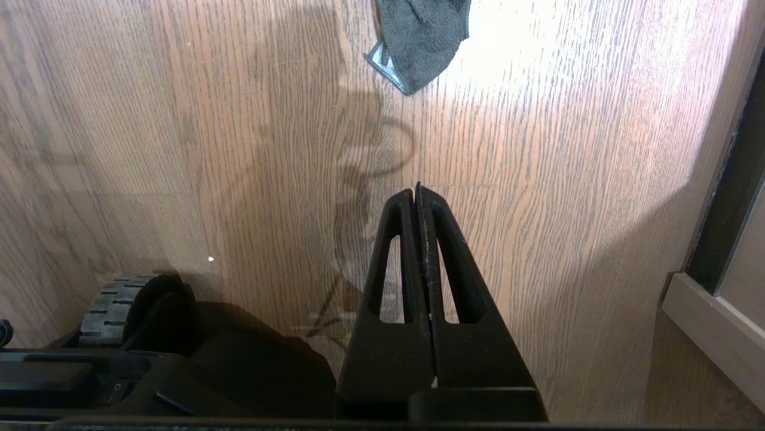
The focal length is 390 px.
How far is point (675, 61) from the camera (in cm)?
39.1
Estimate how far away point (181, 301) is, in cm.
50.7
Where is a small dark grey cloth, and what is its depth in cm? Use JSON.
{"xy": [423, 23], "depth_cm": 35.0}
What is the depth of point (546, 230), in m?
0.474
